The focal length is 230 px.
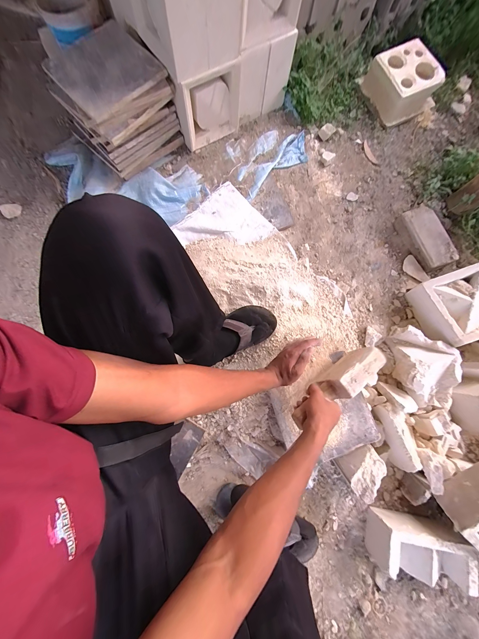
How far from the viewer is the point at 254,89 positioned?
0.802 m

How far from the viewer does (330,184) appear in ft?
2.857

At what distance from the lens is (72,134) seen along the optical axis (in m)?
0.774

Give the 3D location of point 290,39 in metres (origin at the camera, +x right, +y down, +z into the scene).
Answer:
(0.161, -0.875, 0.735)

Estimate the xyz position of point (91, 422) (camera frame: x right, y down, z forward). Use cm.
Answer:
(-17.2, 12.0, 26.5)

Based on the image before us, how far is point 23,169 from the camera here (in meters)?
0.765

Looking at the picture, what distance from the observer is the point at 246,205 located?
0.794 metres

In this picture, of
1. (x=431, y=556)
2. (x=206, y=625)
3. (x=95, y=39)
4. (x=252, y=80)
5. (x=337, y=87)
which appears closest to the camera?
(x=206, y=625)

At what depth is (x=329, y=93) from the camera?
93.9 centimetres

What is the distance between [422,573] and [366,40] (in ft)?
5.798

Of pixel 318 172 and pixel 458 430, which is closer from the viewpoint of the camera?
pixel 458 430

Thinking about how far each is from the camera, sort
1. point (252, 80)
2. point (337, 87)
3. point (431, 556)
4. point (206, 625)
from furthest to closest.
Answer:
point (337, 87) > point (252, 80) > point (431, 556) > point (206, 625)

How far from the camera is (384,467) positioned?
1.876 ft

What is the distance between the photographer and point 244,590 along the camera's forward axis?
25.2 cm

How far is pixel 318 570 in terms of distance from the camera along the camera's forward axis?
1.897 feet

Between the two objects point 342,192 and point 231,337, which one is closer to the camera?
point 231,337

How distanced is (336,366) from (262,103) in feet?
3.175

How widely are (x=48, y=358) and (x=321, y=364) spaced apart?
0.583m

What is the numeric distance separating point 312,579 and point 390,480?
0.326m

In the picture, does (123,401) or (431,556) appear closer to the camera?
(123,401)

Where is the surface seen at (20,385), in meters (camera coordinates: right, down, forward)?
(-0.177, 0.054, 0.185)

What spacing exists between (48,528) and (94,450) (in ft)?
0.320

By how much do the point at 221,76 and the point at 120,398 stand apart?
3.072 ft
